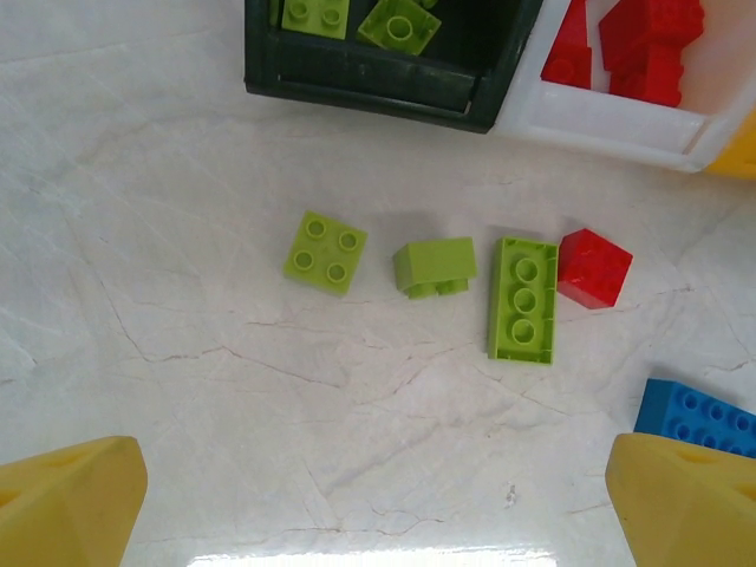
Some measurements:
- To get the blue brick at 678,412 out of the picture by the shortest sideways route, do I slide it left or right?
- right
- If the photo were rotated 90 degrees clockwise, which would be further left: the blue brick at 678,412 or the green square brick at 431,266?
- the blue brick
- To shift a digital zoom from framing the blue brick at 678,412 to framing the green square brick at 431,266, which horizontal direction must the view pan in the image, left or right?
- left
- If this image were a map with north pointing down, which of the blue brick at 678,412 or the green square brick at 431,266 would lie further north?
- the blue brick
